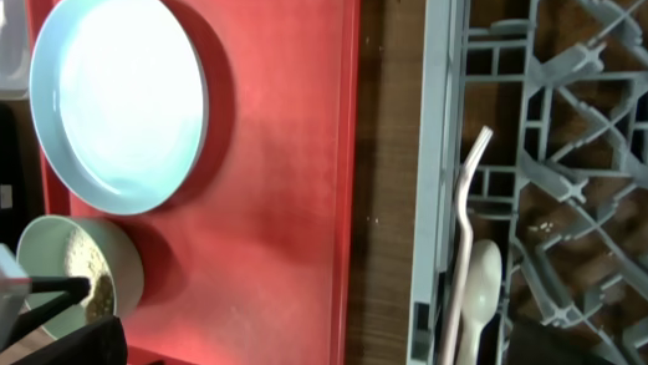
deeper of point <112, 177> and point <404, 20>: Point <112, 177>
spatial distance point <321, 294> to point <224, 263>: 9 cm
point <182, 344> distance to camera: 36 cm
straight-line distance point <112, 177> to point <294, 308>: 20 cm
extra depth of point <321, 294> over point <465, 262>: 8 cm
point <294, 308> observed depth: 32 cm
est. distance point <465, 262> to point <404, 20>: 16 cm
